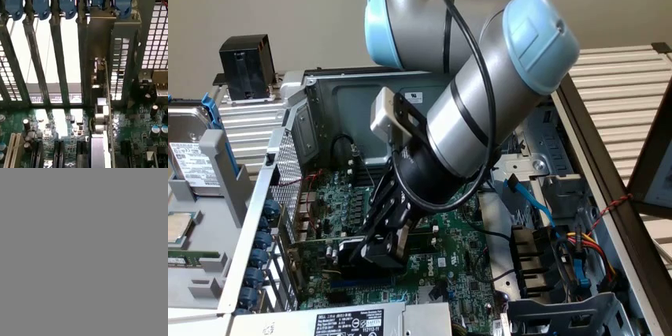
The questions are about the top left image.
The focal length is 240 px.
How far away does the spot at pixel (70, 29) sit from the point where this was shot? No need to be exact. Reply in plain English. The camera sees the spot at pixel (70, 29) at a depth of 14 inches.
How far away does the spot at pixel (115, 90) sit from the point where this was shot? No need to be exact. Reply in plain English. The camera sees the spot at pixel (115, 90) at a depth of 9 inches.
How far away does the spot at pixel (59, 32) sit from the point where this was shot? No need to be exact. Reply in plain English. The camera sees the spot at pixel (59, 32) at a depth of 7 inches.
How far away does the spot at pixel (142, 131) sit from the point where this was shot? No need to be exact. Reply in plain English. The camera sees the spot at pixel (142, 131) at a depth of 10 inches.
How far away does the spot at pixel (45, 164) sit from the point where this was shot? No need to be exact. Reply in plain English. The camera sees the spot at pixel (45, 164) at a depth of 9 inches.
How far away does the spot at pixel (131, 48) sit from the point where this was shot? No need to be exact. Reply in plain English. The camera sees the spot at pixel (131, 48) at a depth of 8 inches.
